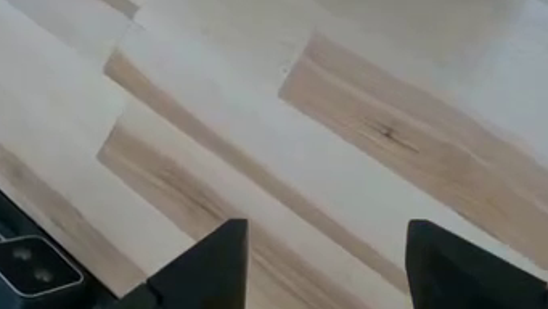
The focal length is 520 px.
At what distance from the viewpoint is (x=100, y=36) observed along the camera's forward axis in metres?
0.309

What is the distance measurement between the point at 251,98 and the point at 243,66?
1.8 centimetres

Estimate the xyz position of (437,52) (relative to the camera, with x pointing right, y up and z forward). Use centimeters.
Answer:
(7.7, 4.8, 24.5)

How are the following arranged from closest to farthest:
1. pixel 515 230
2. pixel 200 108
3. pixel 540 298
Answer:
1. pixel 540 298
2. pixel 515 230
3. pixel 200 108

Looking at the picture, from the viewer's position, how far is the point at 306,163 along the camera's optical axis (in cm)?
26.2

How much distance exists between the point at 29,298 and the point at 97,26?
157 mm

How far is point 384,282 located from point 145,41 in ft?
0.606

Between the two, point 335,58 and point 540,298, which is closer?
point 540,298

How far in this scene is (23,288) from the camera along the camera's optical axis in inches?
10.00

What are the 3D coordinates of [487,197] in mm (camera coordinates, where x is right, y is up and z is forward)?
(96, -19, 233)

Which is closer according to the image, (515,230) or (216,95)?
(515,230)

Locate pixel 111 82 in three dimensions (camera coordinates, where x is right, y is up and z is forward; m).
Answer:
(-0.094, 0.042, 0.304)

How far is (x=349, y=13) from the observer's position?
260 millimetres

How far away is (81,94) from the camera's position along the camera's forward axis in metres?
0.310

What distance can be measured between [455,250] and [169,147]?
0.721 ft

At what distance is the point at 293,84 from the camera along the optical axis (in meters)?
0.267

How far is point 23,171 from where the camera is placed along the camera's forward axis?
0.321 meters

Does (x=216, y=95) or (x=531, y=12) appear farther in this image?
(x=216, y=95)

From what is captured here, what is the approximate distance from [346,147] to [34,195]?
192 millimetres

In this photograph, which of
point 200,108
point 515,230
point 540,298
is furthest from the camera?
point 200,108

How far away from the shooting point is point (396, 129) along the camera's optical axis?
249mm

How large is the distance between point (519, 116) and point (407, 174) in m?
0.056

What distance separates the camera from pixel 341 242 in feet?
0.832
